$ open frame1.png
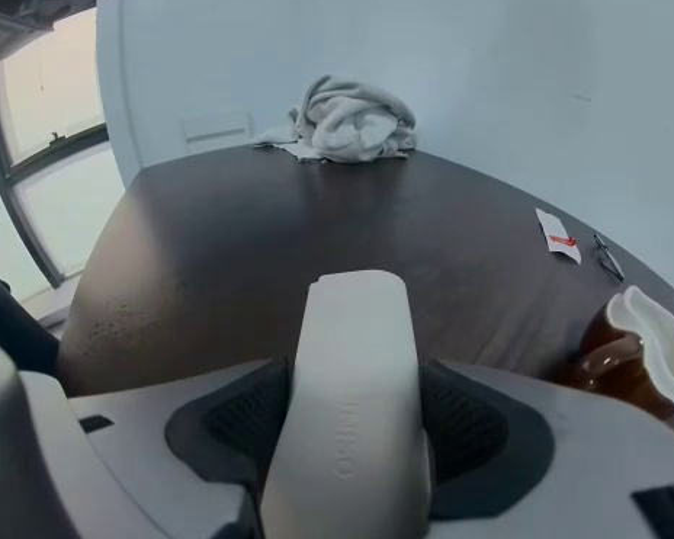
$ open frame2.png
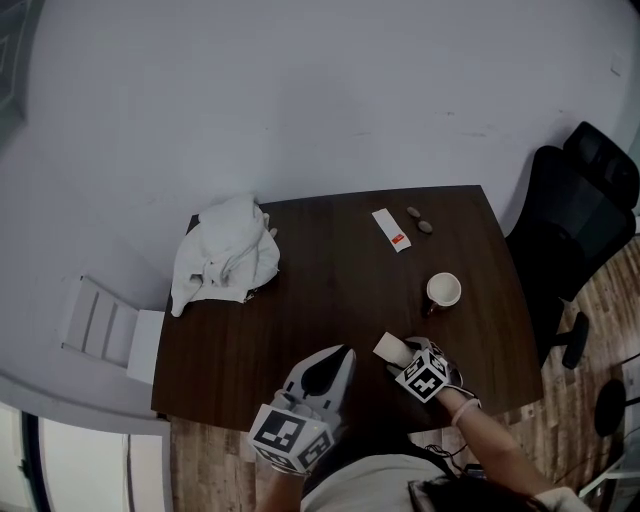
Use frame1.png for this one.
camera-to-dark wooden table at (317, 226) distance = 27.9 centimetres
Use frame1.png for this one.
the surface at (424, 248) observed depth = 25.2 centimetres
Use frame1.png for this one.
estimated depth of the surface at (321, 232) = 26.8 centimetres
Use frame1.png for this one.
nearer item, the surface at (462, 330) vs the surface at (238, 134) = the surface at (462, 330)
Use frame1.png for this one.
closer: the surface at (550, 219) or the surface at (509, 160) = the surface at (550, 219)
